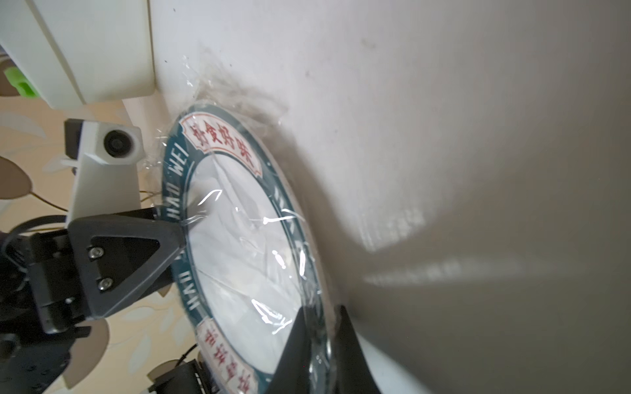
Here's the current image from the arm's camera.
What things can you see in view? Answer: Wrapped round item, white surface, camera, black robot parts, patterned backdrop
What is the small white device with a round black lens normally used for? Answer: Capturing images or video
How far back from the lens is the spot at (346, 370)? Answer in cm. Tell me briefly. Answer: The camera sees the spot at (346, 370) at a depth of 6.3 centimeters.
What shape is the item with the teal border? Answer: It is round and flat, like a disc.
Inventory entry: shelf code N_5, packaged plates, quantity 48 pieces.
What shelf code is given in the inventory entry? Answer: N_5
